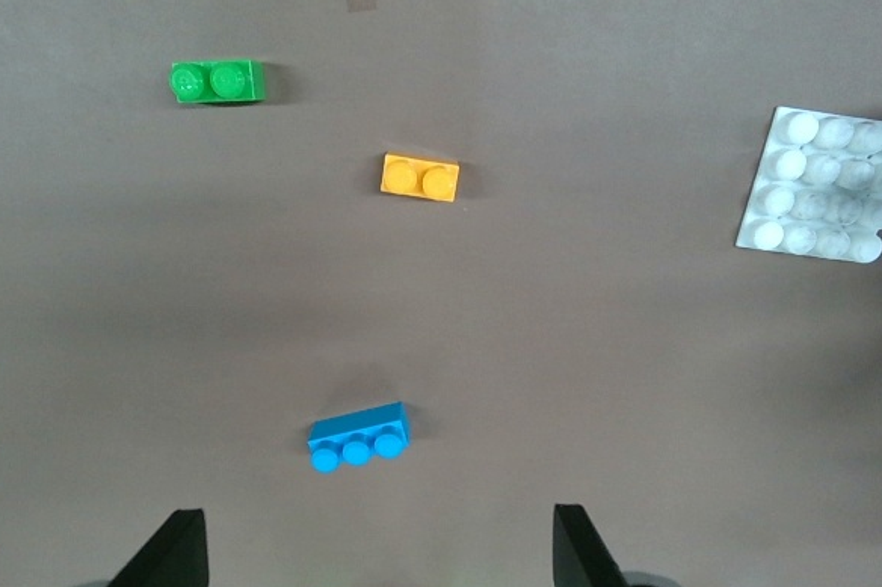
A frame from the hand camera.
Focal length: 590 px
Query: Which way should the wrist shift in the image, right or left, to go from hovering above the green two-stud brick seen at (231,79) to hovering above the yellow block seen at (407,175)?
Result: right
Query: If the green two-stud brick seen at (231,79) had to be moved to sit on the centre marker, should it go right or left?
Result: right
